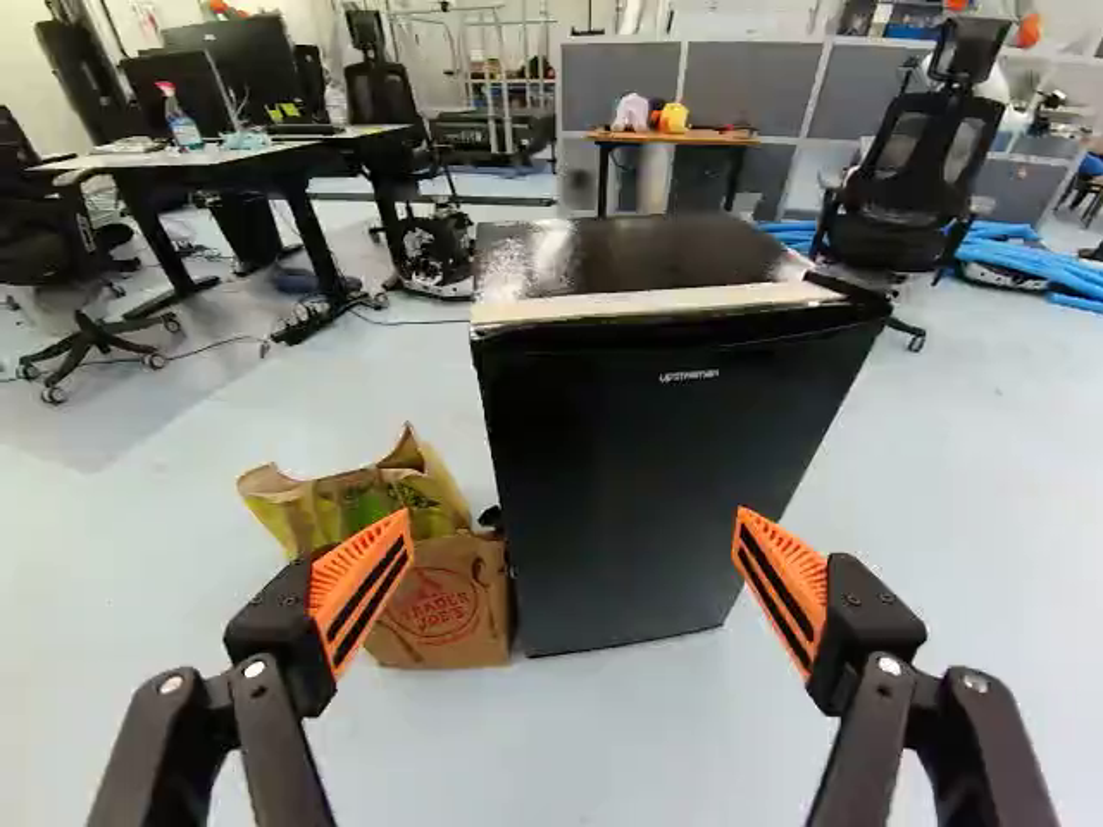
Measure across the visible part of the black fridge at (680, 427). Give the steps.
True size: about 43.8 cm
Opposite edges: (491, 441), (833, 417)
Size in the image = sqrt((833 - 491)^2 + (441 - 417)^2) = 343 px
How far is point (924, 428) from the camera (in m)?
1.46
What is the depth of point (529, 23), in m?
4.75
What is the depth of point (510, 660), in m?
0.91
